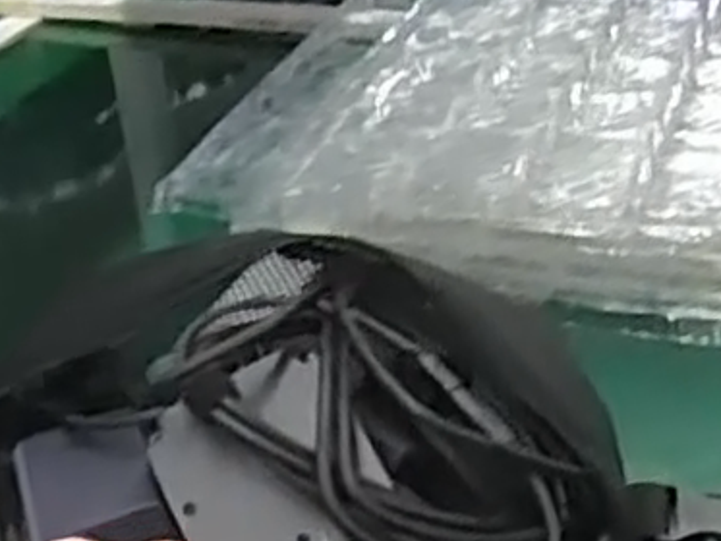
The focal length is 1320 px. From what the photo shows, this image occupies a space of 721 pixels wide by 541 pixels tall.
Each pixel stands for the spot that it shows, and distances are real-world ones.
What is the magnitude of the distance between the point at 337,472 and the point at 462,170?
256 millimetres

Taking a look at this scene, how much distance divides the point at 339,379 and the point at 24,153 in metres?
0.953

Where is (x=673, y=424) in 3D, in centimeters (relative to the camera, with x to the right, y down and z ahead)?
(13.8, 6.8, 58.5)

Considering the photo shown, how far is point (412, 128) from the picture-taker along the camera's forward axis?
0.666 meters

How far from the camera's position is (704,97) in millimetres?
661

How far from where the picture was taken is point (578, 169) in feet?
2.110

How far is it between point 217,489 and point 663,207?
0.266 metres

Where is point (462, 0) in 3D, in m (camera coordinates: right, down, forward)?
(0.065, -0.172, 0.850)

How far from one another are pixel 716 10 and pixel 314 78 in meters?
0.244

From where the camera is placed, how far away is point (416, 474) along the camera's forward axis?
1.691ft

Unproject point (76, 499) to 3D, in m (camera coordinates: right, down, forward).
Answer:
(-0.110, 0.088, 0.502)

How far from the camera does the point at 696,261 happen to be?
2.052ft

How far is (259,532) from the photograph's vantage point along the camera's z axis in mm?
466

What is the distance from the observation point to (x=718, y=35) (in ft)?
2.446

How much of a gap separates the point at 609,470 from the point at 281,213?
236mm

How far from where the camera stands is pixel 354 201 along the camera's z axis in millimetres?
671

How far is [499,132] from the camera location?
661mm
